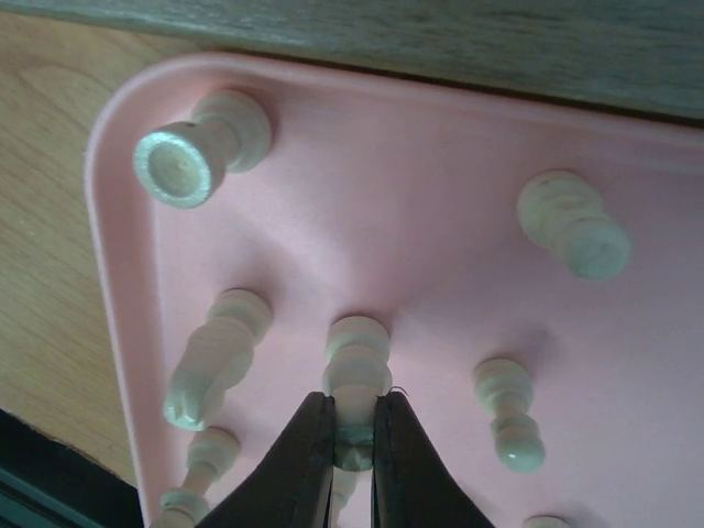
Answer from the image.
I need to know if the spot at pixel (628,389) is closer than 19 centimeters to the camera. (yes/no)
yes
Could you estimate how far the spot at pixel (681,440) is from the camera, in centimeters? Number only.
12.0
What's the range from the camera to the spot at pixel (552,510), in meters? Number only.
0.141
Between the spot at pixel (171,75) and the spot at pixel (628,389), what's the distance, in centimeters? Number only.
13.4
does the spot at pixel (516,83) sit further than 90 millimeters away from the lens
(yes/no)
no
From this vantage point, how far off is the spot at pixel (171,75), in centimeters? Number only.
8.3
